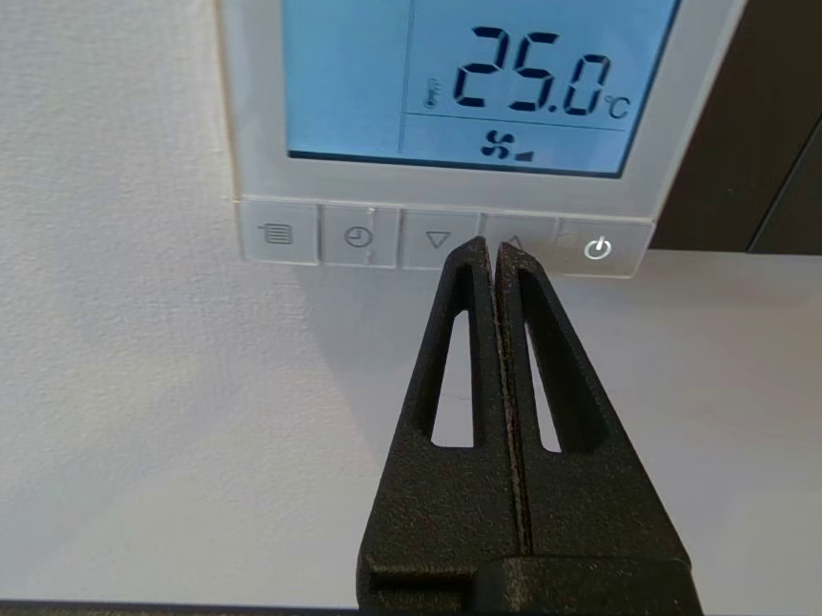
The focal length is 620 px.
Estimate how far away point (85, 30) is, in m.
0.112
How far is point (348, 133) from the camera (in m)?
0.107
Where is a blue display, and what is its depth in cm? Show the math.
Location: (476, 35)
Opposite edges: (284, 52), (660, 52)
Apparent size = 660 − 284 = 376 px
Physical size ≈ 6.1 cm
Distance = focal length × physical size ÷ apparent size = 620 × 6.1 ÷ 376 = 10.1 cm
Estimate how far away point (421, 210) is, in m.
0.118
